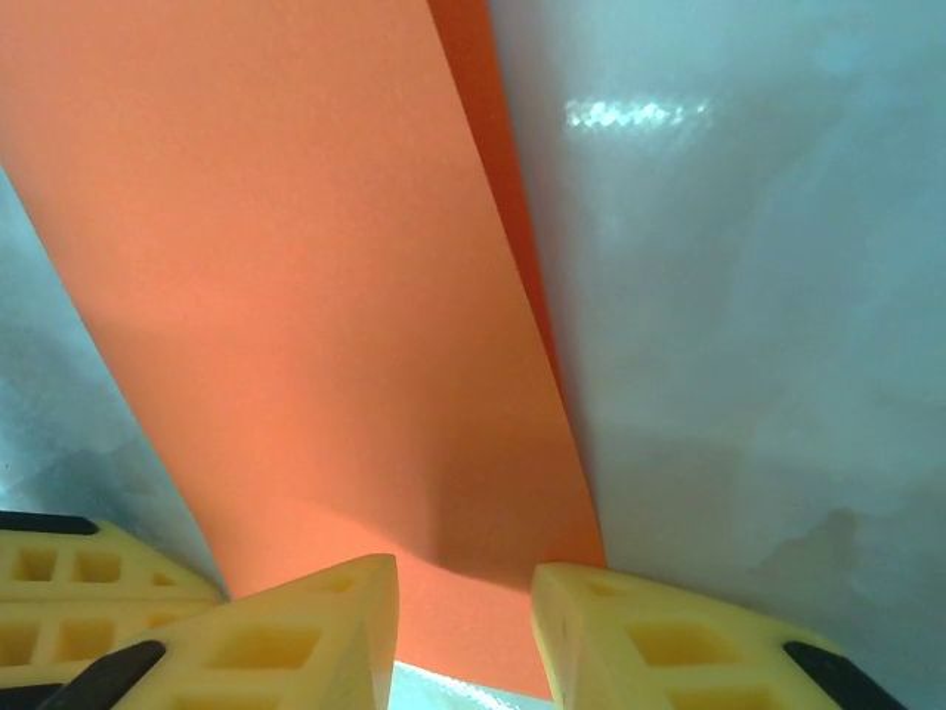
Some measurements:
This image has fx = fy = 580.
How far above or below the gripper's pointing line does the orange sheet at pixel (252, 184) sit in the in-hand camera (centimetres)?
up 5.9cm
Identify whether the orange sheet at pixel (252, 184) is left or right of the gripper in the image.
left
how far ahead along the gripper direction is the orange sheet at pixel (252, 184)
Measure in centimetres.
1.9cm
